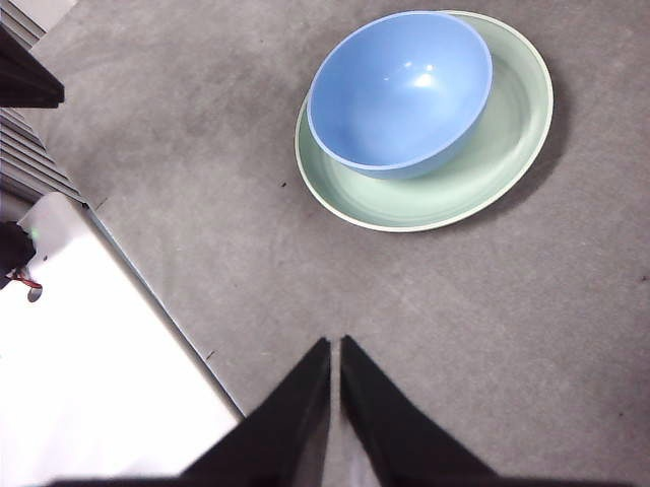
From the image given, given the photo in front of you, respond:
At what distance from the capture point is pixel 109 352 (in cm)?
40.5

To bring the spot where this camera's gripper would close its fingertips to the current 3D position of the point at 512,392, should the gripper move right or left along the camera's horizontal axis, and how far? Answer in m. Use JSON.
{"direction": "right", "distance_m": 0.112}

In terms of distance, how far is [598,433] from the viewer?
26.7 cm

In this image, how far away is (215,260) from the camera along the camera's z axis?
404 mm

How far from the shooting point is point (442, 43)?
13.99 inches

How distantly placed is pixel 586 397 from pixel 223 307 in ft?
0.881

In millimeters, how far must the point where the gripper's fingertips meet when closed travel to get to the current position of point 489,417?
208

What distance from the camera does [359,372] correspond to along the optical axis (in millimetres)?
99

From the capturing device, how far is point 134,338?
1.315 feet

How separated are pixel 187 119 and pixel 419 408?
0.365m

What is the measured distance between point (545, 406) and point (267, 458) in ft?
0.856

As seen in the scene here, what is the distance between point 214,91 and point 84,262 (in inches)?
8.55

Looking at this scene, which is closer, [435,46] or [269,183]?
[435,46]

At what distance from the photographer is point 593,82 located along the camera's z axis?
1.130 feet

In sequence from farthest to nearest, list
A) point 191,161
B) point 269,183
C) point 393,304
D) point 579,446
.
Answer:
1. point 191,161
2. point 269,183
3. point 393,304
4. point 579,446

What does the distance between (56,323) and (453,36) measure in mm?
433

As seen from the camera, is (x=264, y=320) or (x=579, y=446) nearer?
(x=579, y=446)

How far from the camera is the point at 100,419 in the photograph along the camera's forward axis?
383 millimetres

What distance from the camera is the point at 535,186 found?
331 millimetres

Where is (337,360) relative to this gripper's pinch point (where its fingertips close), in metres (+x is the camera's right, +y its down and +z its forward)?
(0.002, 0.057, 0.212)

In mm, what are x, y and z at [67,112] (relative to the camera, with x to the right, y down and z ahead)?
(-321, -158, 557)

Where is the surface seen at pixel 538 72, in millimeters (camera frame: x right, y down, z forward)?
(150, -124, 337)

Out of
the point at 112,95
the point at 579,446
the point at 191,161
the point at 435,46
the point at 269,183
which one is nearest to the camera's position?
the point at 579,446

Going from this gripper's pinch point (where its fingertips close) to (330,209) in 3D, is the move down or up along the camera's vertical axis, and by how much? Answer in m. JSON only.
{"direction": "up", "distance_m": 0.055}

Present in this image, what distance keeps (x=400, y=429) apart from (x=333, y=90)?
1.089 ft

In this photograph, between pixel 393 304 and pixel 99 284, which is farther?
pixel 99 284

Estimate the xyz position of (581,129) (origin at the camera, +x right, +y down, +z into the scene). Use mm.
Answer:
(180, -82, 334)
